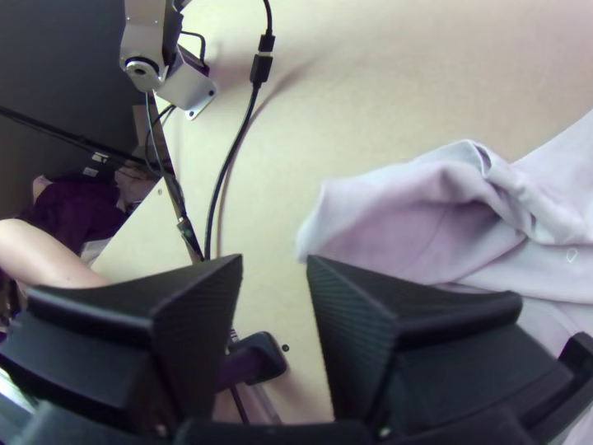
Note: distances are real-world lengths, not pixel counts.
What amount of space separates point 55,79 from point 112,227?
99.9cm

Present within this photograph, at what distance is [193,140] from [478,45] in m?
0.337

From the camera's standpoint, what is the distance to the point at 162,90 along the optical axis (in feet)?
0.979

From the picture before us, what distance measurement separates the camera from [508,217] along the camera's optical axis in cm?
15.2

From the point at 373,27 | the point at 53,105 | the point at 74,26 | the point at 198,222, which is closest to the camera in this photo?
the point at 373,27

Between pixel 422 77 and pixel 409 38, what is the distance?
0.160 ft

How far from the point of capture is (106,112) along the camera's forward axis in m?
1.242

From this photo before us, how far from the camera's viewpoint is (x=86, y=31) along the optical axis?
0.815m

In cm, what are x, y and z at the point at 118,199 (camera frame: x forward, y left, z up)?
(165.7, 121.3, 12.5)

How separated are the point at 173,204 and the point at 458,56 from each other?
0.349 metres

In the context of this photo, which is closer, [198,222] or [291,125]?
[291,125]

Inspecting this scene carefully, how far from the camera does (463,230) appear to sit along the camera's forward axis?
176 mm

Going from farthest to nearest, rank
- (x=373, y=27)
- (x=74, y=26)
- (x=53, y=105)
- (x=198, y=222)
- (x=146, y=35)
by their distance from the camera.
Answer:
(x=53, y=105)
(x=74, y=26)
(x=198, y=222)
(x=373, y=27)
(x=146, y=35)

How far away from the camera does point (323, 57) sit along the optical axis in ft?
0.827

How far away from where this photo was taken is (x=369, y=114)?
22.4 cm

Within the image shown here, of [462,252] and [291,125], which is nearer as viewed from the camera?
[462,252]

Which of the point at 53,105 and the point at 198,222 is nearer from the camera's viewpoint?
the point at 198,222

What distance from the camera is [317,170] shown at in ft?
0.795

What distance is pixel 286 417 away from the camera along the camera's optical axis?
22.5cm

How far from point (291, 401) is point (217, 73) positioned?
39.2 cm

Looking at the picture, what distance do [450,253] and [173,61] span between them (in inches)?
13.38

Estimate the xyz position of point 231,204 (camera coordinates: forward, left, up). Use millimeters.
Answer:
(283, 67, 18)

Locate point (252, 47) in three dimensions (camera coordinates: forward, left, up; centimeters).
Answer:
(30.3, 5.3, 21.8)
